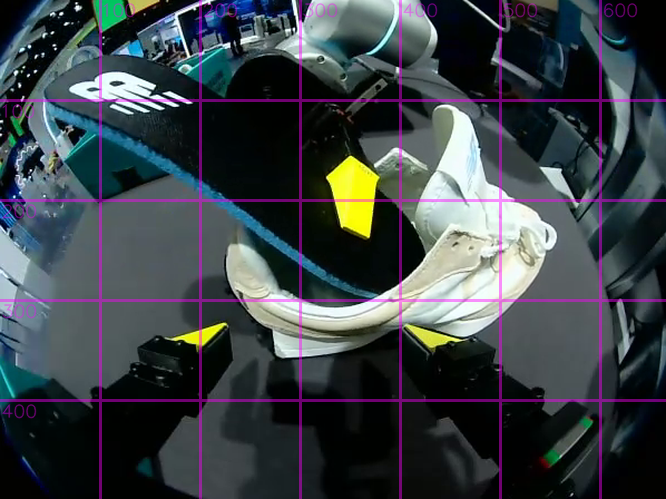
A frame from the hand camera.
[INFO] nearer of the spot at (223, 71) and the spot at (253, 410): the spot at (253, 410)
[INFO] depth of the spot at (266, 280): 11.4 cm
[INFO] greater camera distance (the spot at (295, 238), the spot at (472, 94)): the spot at (472, 94)
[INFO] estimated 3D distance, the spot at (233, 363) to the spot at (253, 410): 4.5 cm
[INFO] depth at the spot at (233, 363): 17.4 cm
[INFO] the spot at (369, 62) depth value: 56.8 cm
